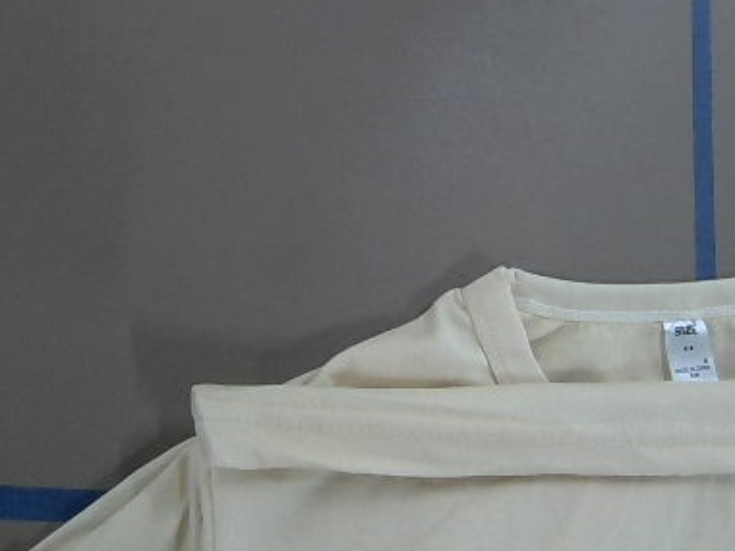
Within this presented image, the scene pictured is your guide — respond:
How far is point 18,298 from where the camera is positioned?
29.0 cm

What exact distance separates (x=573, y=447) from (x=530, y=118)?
0.422 feet

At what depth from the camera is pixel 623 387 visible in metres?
0.344

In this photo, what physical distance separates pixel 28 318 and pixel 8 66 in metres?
0.084

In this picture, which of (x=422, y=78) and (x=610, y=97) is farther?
(x=610, y=97)

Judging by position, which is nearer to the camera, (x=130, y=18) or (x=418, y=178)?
(x=130, y=18)

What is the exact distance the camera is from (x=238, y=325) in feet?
1.024

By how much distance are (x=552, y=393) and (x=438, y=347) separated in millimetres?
47

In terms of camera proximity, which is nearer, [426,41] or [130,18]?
[130,18]

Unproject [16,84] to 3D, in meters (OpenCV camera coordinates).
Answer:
(-0.117, -0.064, 0.298)

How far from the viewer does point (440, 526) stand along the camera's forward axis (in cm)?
31.8

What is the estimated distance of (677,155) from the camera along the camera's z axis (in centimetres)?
37.9

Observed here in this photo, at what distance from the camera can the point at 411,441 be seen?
31.8cm

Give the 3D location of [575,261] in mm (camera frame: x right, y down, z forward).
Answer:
(82, -5, 356)

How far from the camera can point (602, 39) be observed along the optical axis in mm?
375

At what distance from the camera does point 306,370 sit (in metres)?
0.318

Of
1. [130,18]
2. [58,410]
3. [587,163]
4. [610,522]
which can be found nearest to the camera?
[58,410]

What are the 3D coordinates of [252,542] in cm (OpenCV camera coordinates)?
(-3.7, 8.6, 29.9)

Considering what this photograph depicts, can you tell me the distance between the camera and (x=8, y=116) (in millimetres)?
296

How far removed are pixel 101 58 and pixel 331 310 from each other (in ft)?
0.389

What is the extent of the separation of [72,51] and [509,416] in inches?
7.86

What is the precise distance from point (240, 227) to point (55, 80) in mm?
80

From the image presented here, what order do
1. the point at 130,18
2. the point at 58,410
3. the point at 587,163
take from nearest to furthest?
the point at 58,410
the point at 130,18
the point at 587,163
